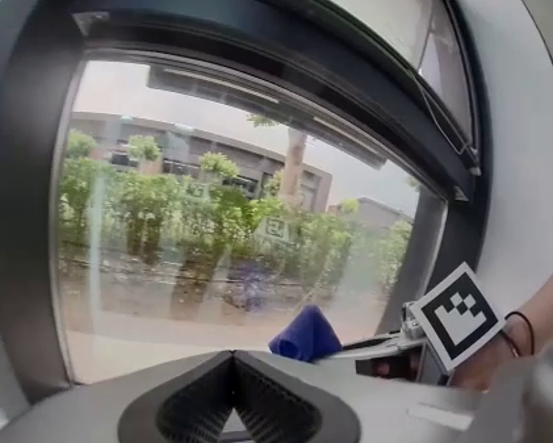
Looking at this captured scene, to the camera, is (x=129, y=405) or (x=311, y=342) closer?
(x=129, y=405)

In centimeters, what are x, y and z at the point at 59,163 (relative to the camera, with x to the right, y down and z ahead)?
(-27.9, -9.5, 17.0)

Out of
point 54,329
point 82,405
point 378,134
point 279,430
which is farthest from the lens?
point 378,134

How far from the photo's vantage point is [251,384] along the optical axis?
0.075 meters

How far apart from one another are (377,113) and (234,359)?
362 millimetres

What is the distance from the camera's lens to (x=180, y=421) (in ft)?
0.148

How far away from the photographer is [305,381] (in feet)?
0.213

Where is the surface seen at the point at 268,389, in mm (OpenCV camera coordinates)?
(0, 70, 66)

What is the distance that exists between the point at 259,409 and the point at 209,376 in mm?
29

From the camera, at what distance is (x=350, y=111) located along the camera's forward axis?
12.02 inches

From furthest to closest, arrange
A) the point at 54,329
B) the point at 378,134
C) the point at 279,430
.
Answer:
the point at 378,134
the point at 54,329
the point at 279,430

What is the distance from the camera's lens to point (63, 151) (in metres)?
0.175

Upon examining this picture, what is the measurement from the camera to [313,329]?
0.202 metres

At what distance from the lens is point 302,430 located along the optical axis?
0.049 m

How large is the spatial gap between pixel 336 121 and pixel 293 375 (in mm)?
375

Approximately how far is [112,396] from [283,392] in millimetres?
65

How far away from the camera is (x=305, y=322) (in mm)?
202

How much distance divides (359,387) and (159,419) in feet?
0.238

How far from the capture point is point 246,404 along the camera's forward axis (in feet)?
0.248

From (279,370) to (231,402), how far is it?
0.138 ft

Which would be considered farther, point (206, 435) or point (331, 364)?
point (331, 364)

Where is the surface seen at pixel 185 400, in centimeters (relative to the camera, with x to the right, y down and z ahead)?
(-3.2, 6.8, 5.1)
